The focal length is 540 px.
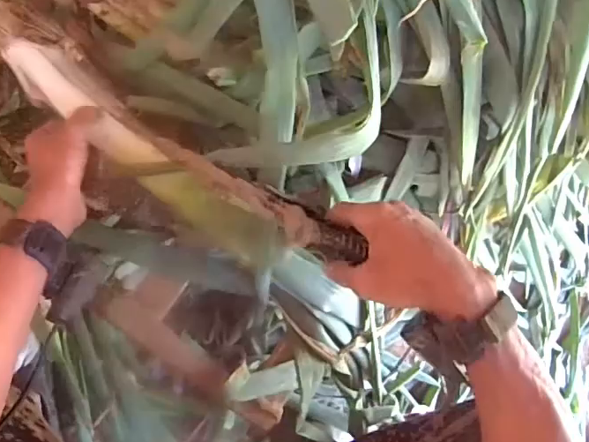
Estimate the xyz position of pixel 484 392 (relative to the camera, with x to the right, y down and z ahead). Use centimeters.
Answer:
(15.1, 13.0, 38.6)

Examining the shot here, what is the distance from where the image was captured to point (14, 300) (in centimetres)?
36.7

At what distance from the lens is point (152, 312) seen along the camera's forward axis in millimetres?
550

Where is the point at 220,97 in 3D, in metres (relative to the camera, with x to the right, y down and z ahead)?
(-0.078, -0.135, 0.575)

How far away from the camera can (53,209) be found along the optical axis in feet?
1.449

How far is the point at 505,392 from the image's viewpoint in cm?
36.7

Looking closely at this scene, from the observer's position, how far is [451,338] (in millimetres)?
409

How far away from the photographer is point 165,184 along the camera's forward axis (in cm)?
52.2

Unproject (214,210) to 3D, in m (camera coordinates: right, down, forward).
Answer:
(-0.077, -0.010, 0.522)

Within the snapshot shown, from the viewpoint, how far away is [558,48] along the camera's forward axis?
44.5 centimetres

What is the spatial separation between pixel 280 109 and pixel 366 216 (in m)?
0.120

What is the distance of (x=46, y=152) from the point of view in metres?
0.456

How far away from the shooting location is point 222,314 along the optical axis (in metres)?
0.917
